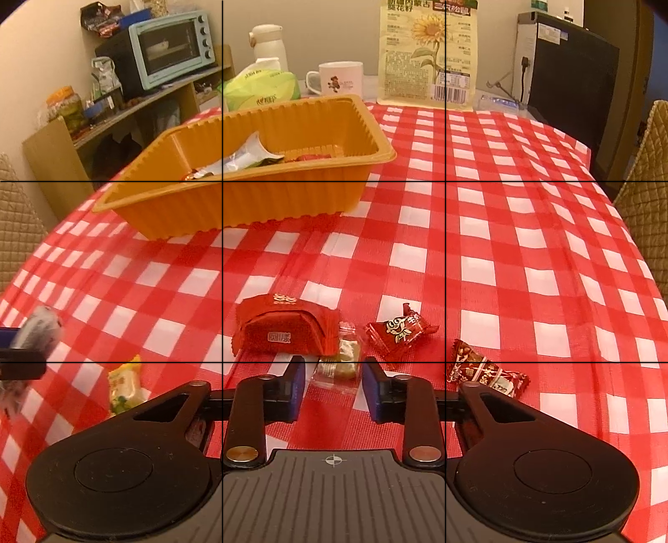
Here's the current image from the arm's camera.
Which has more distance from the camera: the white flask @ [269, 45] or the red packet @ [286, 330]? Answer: The white flask
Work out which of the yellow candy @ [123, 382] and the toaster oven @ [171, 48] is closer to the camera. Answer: The yellow candy
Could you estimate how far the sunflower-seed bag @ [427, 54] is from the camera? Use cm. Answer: ~44.8 cm
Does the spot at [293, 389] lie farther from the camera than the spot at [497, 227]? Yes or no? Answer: No
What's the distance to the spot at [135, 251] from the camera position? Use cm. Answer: ~27.4 cm
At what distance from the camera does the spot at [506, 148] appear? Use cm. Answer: ~37.2 cm
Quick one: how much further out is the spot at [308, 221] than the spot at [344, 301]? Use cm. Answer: ~6.3 cm
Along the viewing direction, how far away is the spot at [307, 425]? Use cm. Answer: ~15.7 cm
